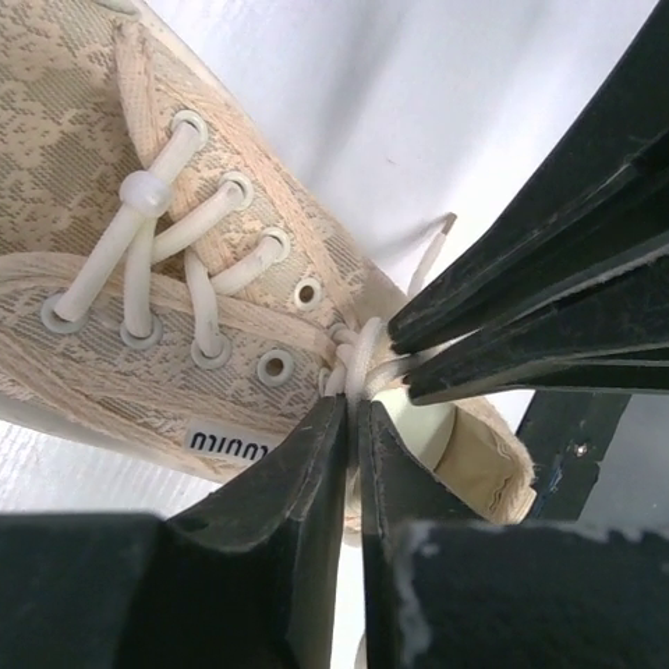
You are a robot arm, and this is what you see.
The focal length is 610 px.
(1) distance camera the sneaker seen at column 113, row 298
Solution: 5.0 inches
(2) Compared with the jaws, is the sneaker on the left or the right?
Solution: left
